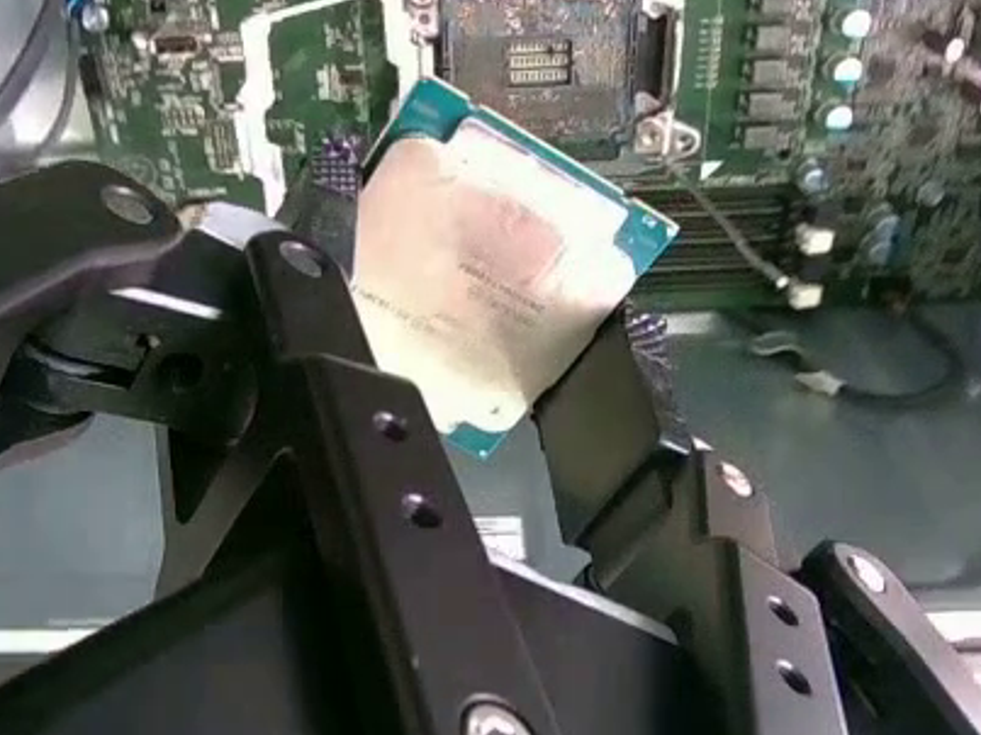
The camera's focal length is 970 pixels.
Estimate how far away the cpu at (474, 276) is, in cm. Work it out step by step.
True span ≈ 4.2 cm
Endpoints: (357, 204), (586, 344)
Apparent span = √((586 − 357)² + (344 − 204)²) = 268 px
Depth = focal length × true span ÷ apparent span = 970 × 4.2 ÷ 268 = 15.2 cm
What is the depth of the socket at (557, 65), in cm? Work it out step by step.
True span ≈ 6.0 cm
Endpoints: (439, 65), (636, 65)
Apparent span = 636 − 439 = 197 px
Depth = focal length × true span ÷ apparent span = 970 × 6.0 ÷ 197 = 29.5 cm
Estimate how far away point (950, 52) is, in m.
0.281
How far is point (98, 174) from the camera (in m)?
0.107
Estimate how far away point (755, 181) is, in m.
0.313
